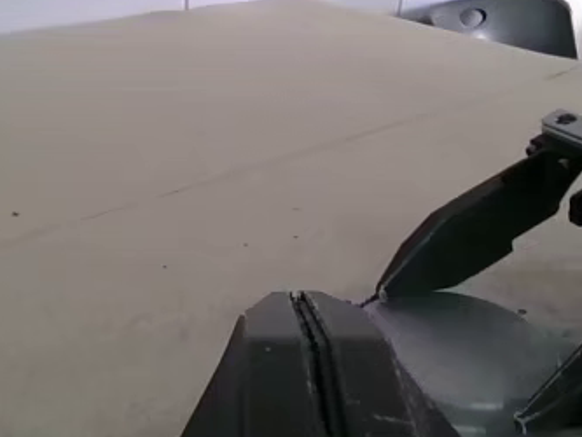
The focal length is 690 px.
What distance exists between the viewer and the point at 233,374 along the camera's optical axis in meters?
0.07

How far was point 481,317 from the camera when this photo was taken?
19.8 centimetres

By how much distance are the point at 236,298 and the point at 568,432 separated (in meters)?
0.14

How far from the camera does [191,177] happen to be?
0.38m

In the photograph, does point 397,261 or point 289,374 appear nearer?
point 289,374

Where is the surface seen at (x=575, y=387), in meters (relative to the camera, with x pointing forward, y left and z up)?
(0.158, -0.064, -0.038)

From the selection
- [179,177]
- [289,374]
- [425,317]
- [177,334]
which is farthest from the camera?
[179,177]

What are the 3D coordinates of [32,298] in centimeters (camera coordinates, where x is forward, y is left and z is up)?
(26.4, 10.3, -3.2)

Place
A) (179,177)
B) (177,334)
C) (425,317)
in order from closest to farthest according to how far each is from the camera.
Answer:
(425,317) → (177,334) → (179,177)

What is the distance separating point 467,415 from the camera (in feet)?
0.53

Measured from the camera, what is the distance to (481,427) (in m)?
0.16

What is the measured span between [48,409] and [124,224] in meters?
0.13

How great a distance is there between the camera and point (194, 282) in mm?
286

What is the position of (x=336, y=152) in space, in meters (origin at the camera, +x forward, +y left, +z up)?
(0.423, -0.026, 0.039)

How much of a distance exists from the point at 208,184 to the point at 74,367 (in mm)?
159

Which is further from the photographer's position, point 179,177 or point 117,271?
point 179,177

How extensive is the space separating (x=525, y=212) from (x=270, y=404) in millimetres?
174

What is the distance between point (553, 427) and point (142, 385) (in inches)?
5.11

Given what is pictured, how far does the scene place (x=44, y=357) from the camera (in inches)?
9.24

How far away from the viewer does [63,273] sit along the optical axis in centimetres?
28.1

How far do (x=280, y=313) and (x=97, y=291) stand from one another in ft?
0.68

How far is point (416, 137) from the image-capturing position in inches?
18.13
